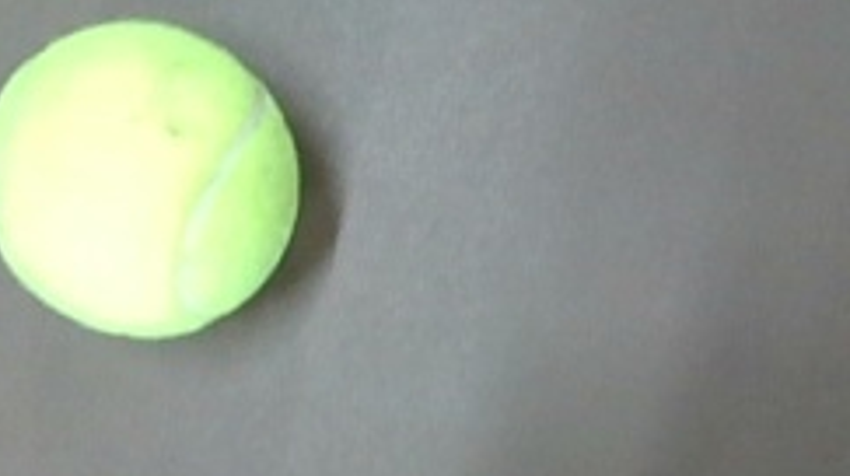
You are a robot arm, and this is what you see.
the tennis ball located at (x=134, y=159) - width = 7cm
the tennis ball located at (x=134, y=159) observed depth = 27cm
